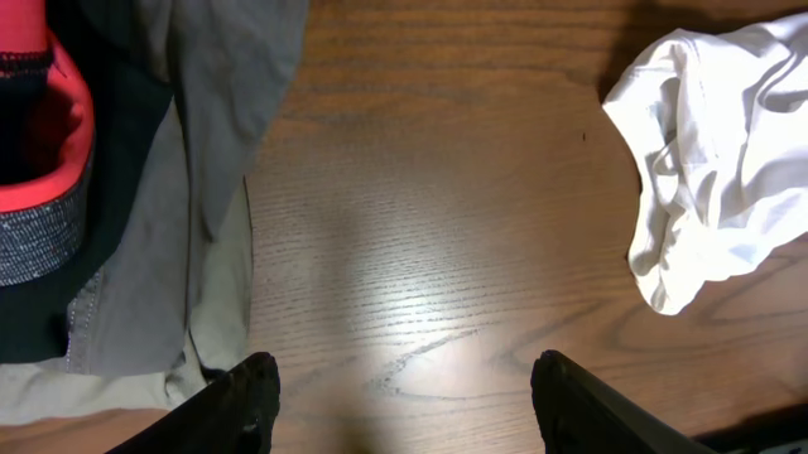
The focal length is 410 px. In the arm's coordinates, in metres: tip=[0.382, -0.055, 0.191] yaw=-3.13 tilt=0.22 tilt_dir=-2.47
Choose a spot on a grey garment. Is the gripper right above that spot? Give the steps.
Grey garment: at (220, 46)
Where the gripper would land: (355, 186)
Gap right in the picture ≈ -0.071 m
Gap up in the picture ≈ 0.085 m
Picture right, in the arm's axes = (cos(yaw), sin(yaw)) = (cos(-3.13), sin(-3.13)) = (-1.000, -0.012)
Picture up, in the arm's axes = (-sin(yaw), cos(yaw)) = (0.012, -1.000)
Move = gap right × picture right + gap up × picture up = -0.071 × (-1.000, -0.012) + 0.085 × (0.012, -1.000) = (0.072, -0.084) m
New position = tip + move = (0.382, -0.055) + (0.072, -0.084) = (0.454, -0.139) m
Length of the move = √(0.072² + (-0.084)²) = 0.111 m
Lined up (within 0.02 m)? 0.111 ≥ 0.02, so no
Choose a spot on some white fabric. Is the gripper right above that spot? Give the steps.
White fabric: at (705, 107)
Where the gripper would land: (355, 186)
Gap right in the picture ≈ 0.247 m
Gap up in the picture ≈ 0.056 m
Picture right, in the arm's axes = (cos(yaw), sin(yaw)) = (cos(-3.13), sin(-3.13)) = (-1.000, -0.012)
Picture up, in the arm's axes = (-sin(yaw), cos(yaw)) = (0.012, -1.000)
Move = gap right × picture right + gap up × picture up = 0.247 × (-1.000, -0.012) + 0.056 × (0.012, -1.000) = (-0.246, -0.059) m
New position = tip + move = (0.382, -0.055) + (-0.246, -0.059) = (0.136, -0.114) m
Length of the move = √((-0.246)² + (-0.059)²) = 0.253 m
Lined up (within 0.02 m)? 0.253 ≥ 0.02, so no
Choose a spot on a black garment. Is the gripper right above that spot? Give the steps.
Black garment: at (130, 95)
Where the gripper would land: (355, 186)
Gap right in the picture ≈ -0.096 m
Gap up in the picture ≈ 0.060 m
Picture right, in the arm's axes = (cos(yaw), sin(yaw)) = (cos(-3.13), sin(-3.13)) = (-1.000, -0.012)
Picture up, in the arm's axes = (-sin(yaw), cos(yaw)) = (0.012, -1.000)
Move = gap right × picture right + gap up × picture up = -0.096 × (-1.000, -0.012) + 0.060 × (0.012, -1.000) = (0.097, -0.059) m
New position = tip + move = (0.382, -0.055) + (0.097, -0.059) = (0.479, -0.114) m
Length of the move = √(0.097² + (-0.059)²) = 0.114 m
Lined up (within 0.02 m)? 0.114 ≥ 0.02, so no
